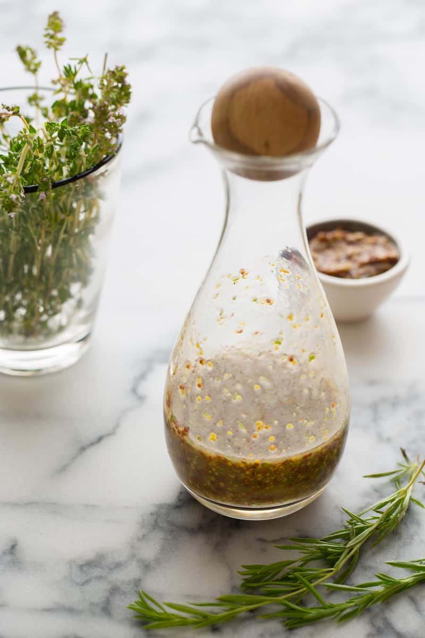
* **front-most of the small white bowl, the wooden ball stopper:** the wooden ball stopper
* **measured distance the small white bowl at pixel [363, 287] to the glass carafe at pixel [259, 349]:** 15.0 centimeters
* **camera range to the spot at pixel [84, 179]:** 63.5 centimeters
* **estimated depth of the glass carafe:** 57.3 centimeters
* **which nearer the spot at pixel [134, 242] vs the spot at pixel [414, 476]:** the spot at pixel [414, 476]
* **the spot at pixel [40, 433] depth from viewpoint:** 66.5 centimeters
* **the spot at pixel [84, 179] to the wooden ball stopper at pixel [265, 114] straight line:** 15.5 centimeters
